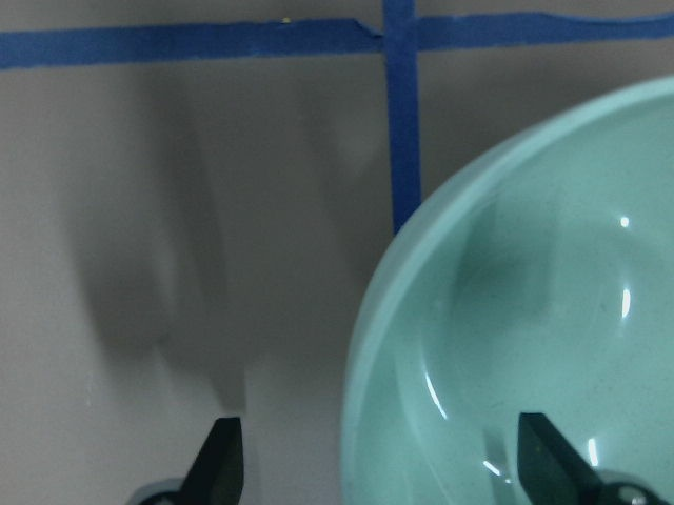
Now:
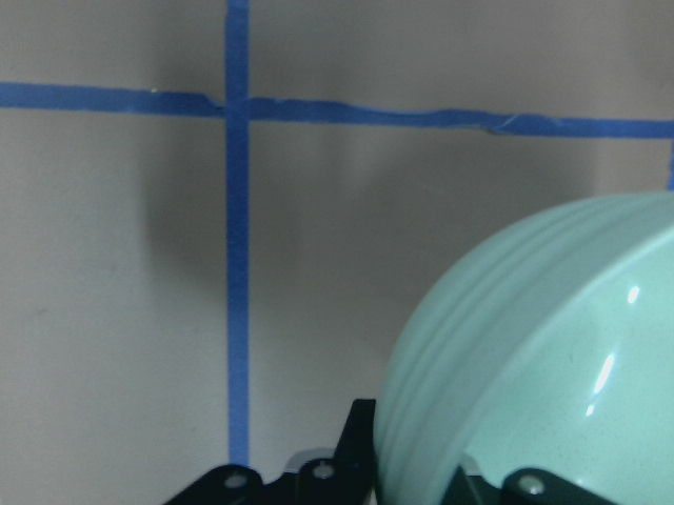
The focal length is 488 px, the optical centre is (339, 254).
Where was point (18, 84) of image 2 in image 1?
[106, 29]
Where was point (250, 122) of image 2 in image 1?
[418, 54]
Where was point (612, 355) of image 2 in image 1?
out of view
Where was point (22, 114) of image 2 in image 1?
[115, 71]
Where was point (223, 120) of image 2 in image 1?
[382, 55]
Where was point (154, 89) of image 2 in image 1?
[286, 19]
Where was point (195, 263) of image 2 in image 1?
[352, 259]
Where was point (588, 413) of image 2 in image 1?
out of view
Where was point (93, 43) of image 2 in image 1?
out of view
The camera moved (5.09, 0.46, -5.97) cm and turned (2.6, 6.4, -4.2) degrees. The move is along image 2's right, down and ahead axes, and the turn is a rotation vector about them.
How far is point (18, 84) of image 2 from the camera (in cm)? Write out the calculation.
Same point in image 1: (106, 29)
Lens distortion: small
Without the rotation = (106, 29) rotated by (-2.6, -6.4, 4.2) degrees = (58, 24)
Disparity in y = 24 - 84 = -60 px
Pixels from centre = 24 - 254 = -230 px
Depth = (focal length * move down - pixels from centre * move ahead) / disparity = (488 * 0.46 - (-230) * (-5.97)) / (-60) = (224.48 - 1373.1) / (-60) = -1148.62 / (-60) = 19.1 cm
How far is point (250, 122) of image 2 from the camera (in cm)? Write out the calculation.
Same point in image 1: (418, 54)
Lens distortion: small
Without the rotation = (418, 54) rotated by (-2.6, -6.4, 4.2) degrees = (375, 86)
Disparity in x = 375 - 250 = 125 px
Pixels from centre = 375 - 339 = 36 px
Depth = (focal length * move right - pixels from centre * move ahead) / disparity = (488 * 5.09 - 36 * (-5.97)) / 125 = (2483.92 - (-214.92)) / 125 = 2698.84 / 125 = 21.6 cm
